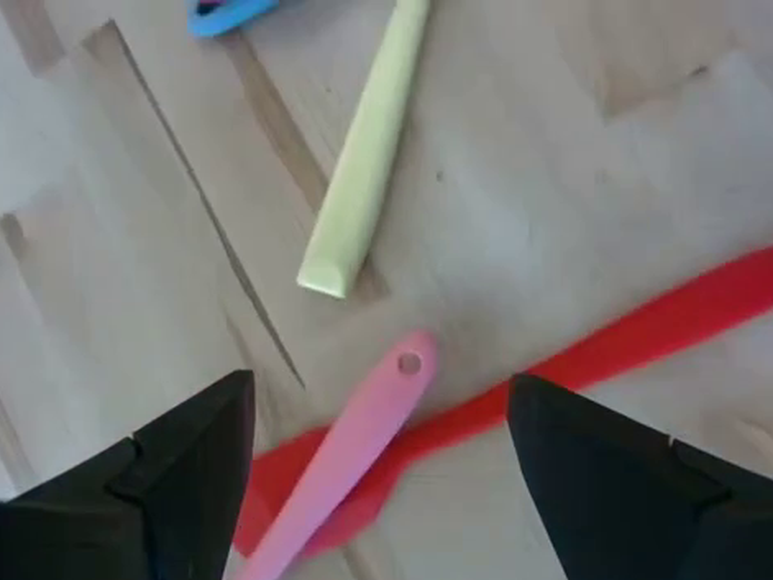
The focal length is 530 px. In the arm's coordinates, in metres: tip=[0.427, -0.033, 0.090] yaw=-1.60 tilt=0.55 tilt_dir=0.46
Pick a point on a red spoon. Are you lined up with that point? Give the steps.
Red spoon: pixel (737, 290)
Where the gripper would land: (422, 386)
Error right in the image ≈ 0.092 m
Error up in the image ≈ 0.029 m
Image right, in the arm's axes = (cos(yaw), sin(yaw)) = (cos(-1.60), sin(-1.60)) = (-0.029, -1.000)
Image up, in the arm's axes = (-sin(yaw), cos(yaw)) = (1.000, -0.029)
Move = error right × image right + error up × image up = 0.092 × (-0.029, -1.000) + 0.029 × (1.000, -0.029) = (0.026, -0.093) m
Target = tip + move = (0.427, -0.033) + (0.026, -0.093) = (0.453, -0.126) m
Length of the move = √(0.026² + (-0.093)²) = 0.097 m
Lined up (within 0.02 m)? 0.097 ≥ 0.02, so no
